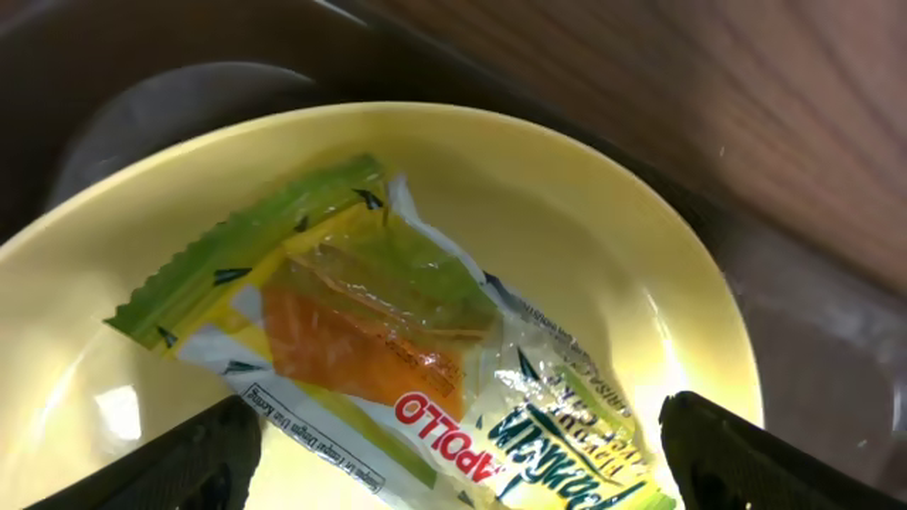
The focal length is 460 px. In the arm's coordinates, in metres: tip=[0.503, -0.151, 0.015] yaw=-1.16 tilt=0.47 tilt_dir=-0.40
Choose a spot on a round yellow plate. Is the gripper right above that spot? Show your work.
Round yellow plate: pixel (622, 255)
Spot straight below the gripper: (448, 412)
Offset right in the image ≈ 0.044 m
Offset up in the image ≈ 0.032 m
Image right, in the arm's axes = (cos(yaw), sin(yaw)) = (cos(-1.16), sin(-1.16)) = (0.399, -0.917)
Image up, in the arm's axes = (-sin(yaw), cos(yaw)) = (0.917, 0.399)
Move = offset right × image right + offset up × image up = 0.044 × (0.399, -0.917) + 0.032 × (0.917, 0.399) = (0.047, -0.028) m
New position = tip + move = (0.503, -0.151) + (0.047, -0.028) = (0.550, -0.179) m
Length of the move = √(0.047² + (-0.028)²) = 0.055 m
Lined up (within 0.02 m)? 0.055 ≥ 0.02, so no
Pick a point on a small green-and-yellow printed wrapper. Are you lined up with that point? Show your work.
Small green-and-yellow printed wrapper: pixel (383, 340)
Spot straight below the gripper: (448, 412)
Offset right in the image ≈ -0.014 m
Offset up in the image ≈ 0.018 m
Image right, in the arm's axes = (cos(yaw), sin(yaw)) = (cos(-1.16), sin(-1.16)) = (0.399, -0.917)
Image up, in the arm's axes = (-sin(yaw), cos(yaw)) = (0.917, 0.399)
Move = offset right × image right + offset up × image up = -0.014 × (0.399, -0.917) + 0.018 × (0.917, 0.399) = (0.011, 0.020) m
New position = tip + move = (0.503, -0.151) + (0.011, 0.020) = (0.514, -0.131) m
Length of the move = √(0.011² + 0.020²) = 0.023 m
Lined up (within 0.02 m)? 0.023 ≥ 0.02, so no
